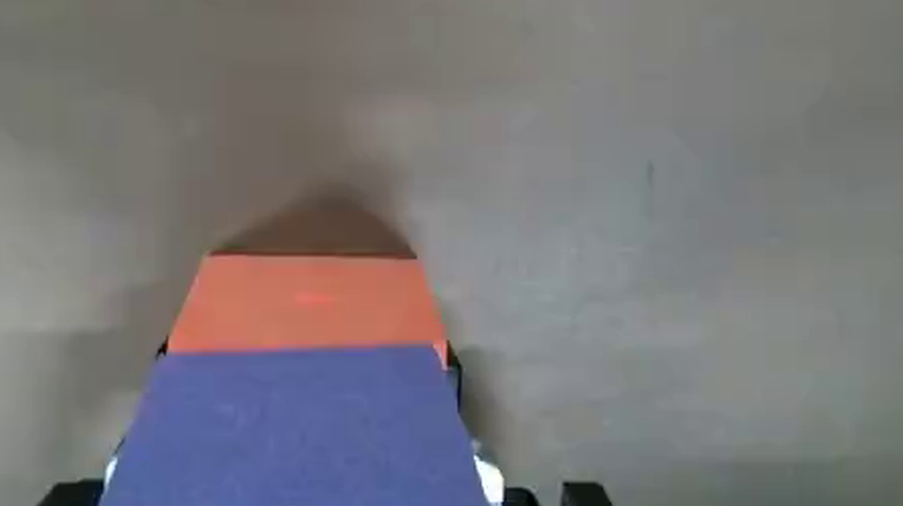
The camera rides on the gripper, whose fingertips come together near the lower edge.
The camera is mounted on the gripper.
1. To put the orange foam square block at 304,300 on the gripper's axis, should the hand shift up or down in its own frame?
up
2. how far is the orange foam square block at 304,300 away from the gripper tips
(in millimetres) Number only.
50
